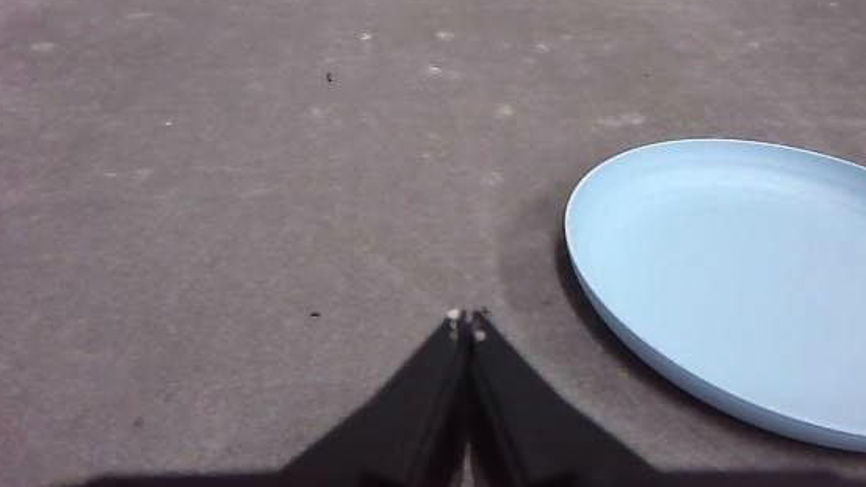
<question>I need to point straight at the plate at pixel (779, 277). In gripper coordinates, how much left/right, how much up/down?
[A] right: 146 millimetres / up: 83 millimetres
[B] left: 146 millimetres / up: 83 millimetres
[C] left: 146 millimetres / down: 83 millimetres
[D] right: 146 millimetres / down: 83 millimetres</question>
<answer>[D] right: 146 millimetres / down: 83 millimetres</answer>
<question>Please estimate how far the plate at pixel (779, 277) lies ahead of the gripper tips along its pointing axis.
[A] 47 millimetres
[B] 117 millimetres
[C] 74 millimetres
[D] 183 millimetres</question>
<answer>[D] 183 millimetres</answer>
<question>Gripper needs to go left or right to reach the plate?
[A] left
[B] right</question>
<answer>[B] right</answer>
